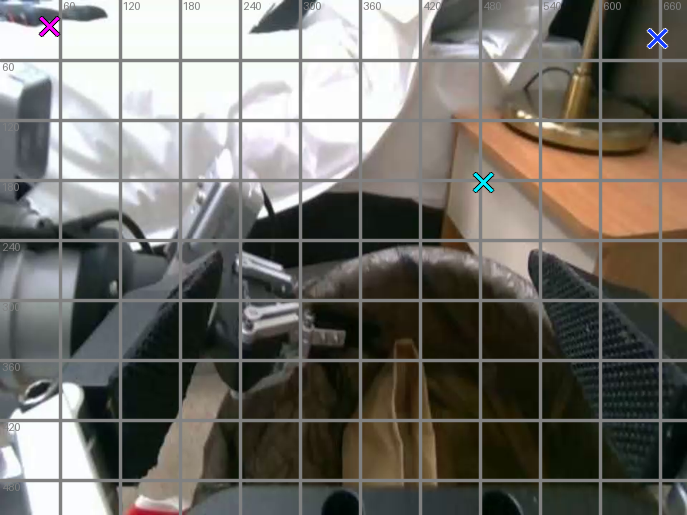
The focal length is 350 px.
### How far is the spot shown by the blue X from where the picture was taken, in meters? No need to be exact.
0.60 meters

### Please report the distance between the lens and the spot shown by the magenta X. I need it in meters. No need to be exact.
0.70 meters

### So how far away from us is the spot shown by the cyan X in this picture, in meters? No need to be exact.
0.58 meters

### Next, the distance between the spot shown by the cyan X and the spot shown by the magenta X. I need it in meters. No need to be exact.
0.87 meters

